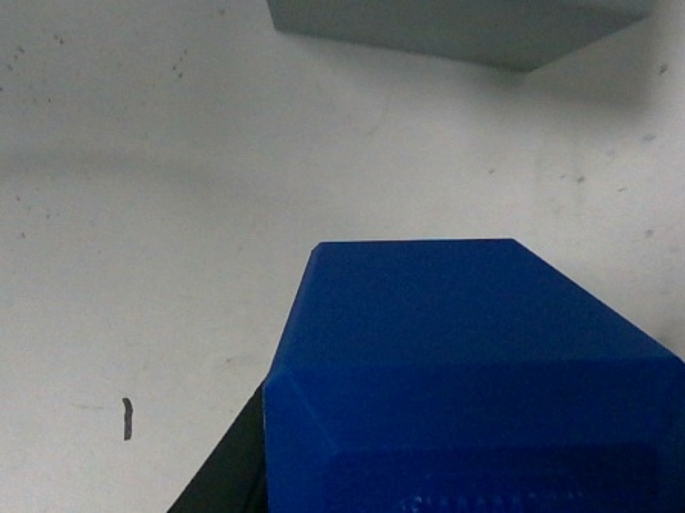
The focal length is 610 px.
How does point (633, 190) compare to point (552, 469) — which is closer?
point (552, 469)

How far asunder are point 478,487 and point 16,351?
7.67 inches

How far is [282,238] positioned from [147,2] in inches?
3.52

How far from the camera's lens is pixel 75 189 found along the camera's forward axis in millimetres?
205

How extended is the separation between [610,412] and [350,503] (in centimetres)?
3.0

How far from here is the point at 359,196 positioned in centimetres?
21.1

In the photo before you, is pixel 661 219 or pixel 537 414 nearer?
pixel 537 414

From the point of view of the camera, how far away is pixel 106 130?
203 millimetres

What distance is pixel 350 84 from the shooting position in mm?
205

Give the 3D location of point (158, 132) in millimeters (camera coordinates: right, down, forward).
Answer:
(-61, -42, 204)

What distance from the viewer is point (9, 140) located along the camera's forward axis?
0.662 ft

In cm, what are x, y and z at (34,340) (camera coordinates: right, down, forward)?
(-10.4, 2.8, 21.1)

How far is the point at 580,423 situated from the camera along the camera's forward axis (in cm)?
6.4

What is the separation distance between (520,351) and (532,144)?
0.513ft

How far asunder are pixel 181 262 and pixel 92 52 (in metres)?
0.075

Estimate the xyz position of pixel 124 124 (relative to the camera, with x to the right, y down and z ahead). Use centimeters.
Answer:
(-7.2, -4.4, 20.3)

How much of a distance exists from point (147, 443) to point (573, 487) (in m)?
0.186

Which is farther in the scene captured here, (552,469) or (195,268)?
(195,268)

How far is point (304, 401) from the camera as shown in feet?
0.215

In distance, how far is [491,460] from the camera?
0.062 metres

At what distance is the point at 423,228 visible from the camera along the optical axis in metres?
0.214
